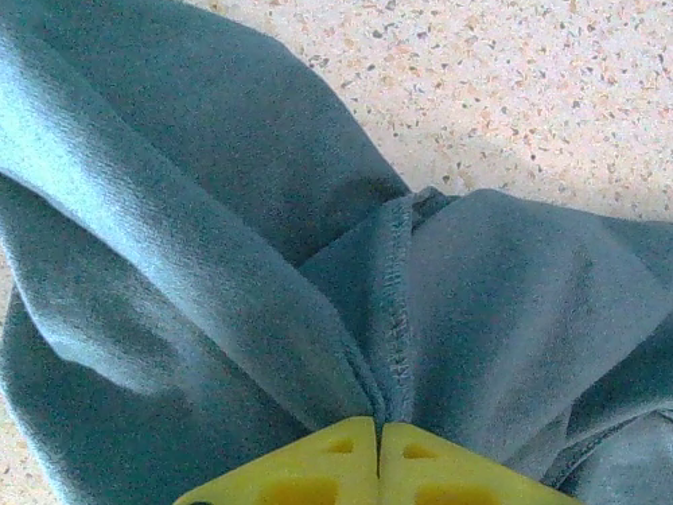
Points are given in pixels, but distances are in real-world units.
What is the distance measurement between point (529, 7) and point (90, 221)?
164 mm

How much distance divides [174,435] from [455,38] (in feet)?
0.498

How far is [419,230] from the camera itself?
0.486ft

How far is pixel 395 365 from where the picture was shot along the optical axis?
0.363 feet

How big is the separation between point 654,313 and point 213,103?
0.148 metres

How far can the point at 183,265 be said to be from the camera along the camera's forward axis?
0.374ft

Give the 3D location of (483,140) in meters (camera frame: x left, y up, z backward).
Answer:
(-0.052, 0.039, -0.181)

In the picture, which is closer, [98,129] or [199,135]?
[98,129]

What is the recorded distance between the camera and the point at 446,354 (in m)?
0.129

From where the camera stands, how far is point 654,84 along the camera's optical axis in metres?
0.202

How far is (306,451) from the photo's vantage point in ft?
0.256

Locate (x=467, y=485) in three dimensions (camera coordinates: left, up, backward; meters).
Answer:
(-0.018, -0.032, -0.069)

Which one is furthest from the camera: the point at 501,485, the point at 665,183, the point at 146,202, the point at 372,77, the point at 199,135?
the point at 665,183

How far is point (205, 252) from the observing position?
4.47 inches

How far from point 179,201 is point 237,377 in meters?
0.043

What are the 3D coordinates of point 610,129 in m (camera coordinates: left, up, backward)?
(-0.106, 0.048, -0.196)

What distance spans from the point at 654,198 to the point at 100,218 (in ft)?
0.651

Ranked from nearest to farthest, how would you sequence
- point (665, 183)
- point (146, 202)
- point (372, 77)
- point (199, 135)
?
1. point (146, 202)
2. point (199, 135)
3. point (372, 77)
4. point (665, 183)

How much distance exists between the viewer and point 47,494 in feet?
0.475

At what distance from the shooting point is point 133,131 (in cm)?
12.6

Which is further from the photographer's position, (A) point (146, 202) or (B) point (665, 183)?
(B) point (665, 183)

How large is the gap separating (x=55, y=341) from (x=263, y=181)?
0.067 m

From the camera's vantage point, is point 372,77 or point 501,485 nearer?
point 501,485
